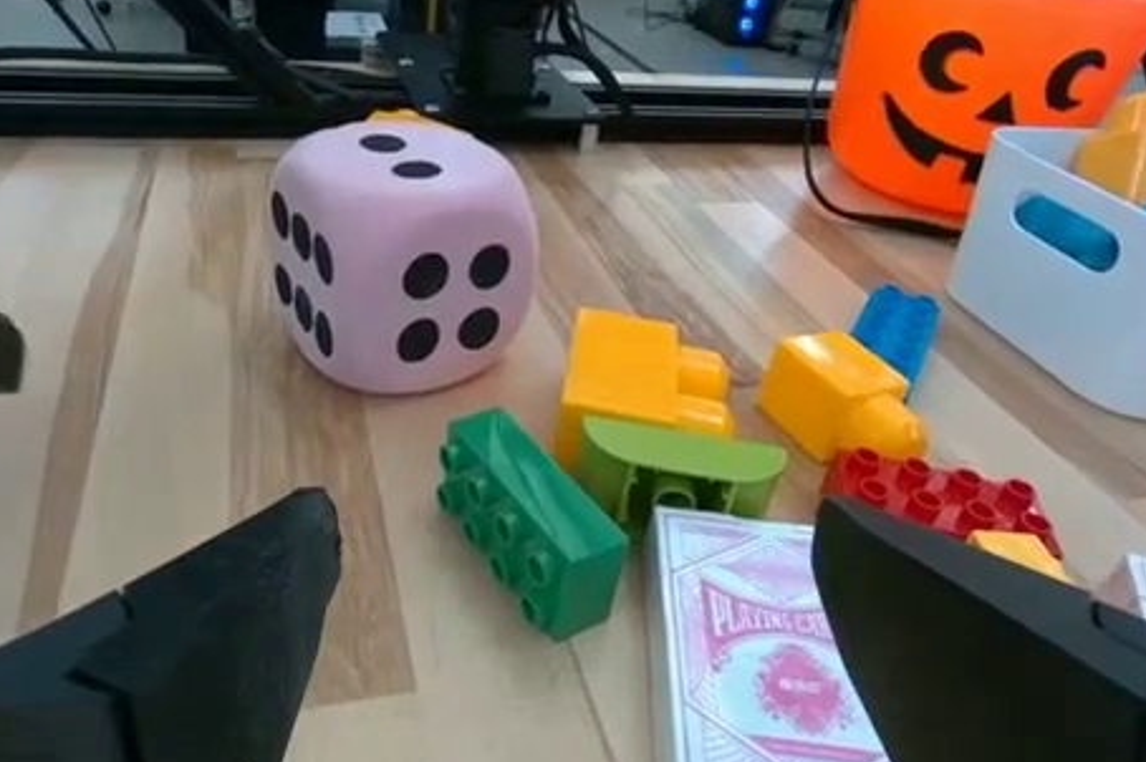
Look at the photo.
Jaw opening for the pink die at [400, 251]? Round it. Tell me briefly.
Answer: Somewhere near 10 centimeters.
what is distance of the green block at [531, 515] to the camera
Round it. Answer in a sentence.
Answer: I'd estimate 22 centimeters.
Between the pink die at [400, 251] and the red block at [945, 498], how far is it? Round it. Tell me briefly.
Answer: Looks like 19 centimeters.
